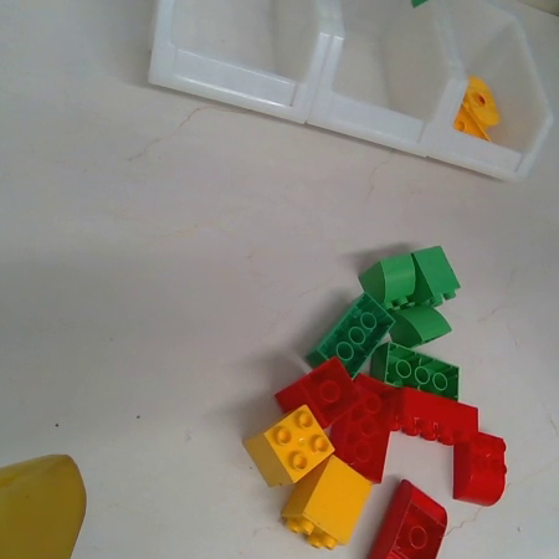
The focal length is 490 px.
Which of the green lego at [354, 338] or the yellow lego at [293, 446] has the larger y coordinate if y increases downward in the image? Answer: the yellow lego
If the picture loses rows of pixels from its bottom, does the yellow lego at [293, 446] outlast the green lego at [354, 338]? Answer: no
